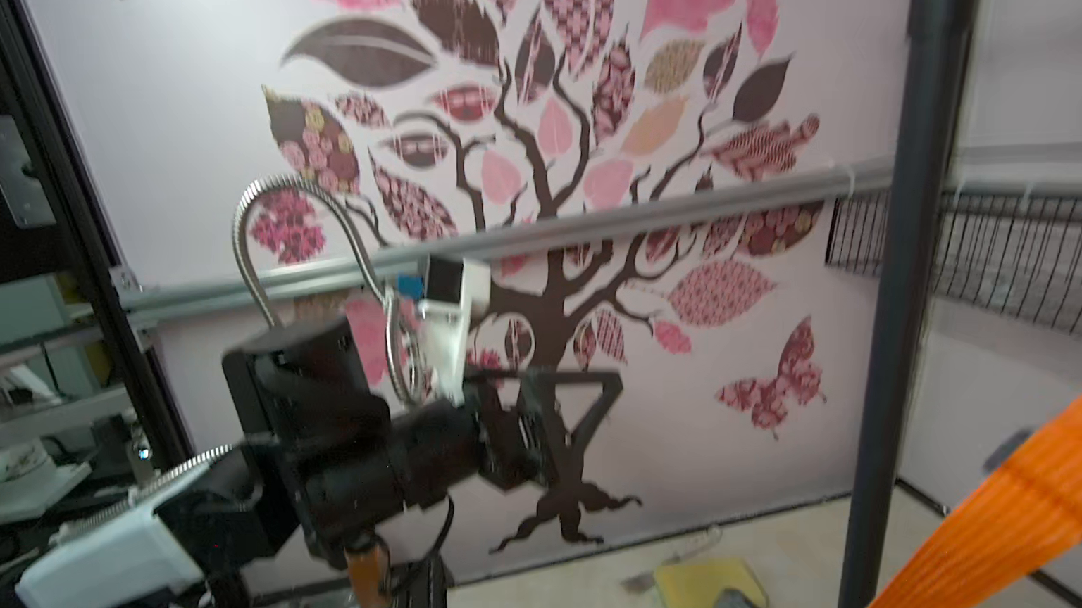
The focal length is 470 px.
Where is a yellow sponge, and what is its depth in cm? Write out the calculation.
Position in the image: (689, 586)
Opposite edges: (662, 598), (756, 579)
Apparent span = sqrt((756 - 662)^2 + (598 - 579)^2) = 96 px
Physical span ≈ 12.2 cm
Depth = focal length * physical span / apparent span = 470 * 12.2 / 96 = 59.7 cm
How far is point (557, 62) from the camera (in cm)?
54.2
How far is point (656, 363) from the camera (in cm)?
68.1
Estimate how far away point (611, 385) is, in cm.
32.0
